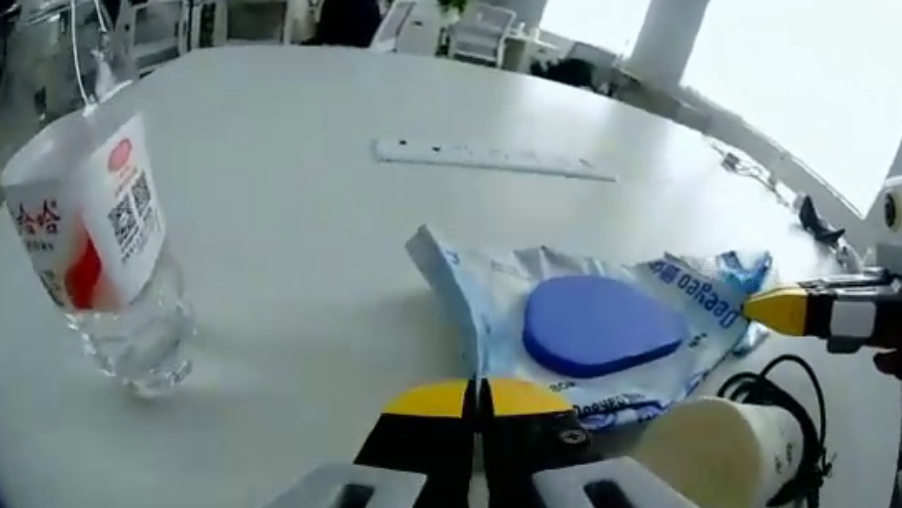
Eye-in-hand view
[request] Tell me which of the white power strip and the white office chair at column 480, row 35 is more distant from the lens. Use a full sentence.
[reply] Between the white power strip and the white office chair at column 480, row 35, the greater distance from the camera belongs to the white office chair.
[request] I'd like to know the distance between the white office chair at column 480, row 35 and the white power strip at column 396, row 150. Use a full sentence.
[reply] The Euclidean distance from the white office chair at column 480, row 35 to the white power strip at column 396, row 150 measures 296.2 centimetres.
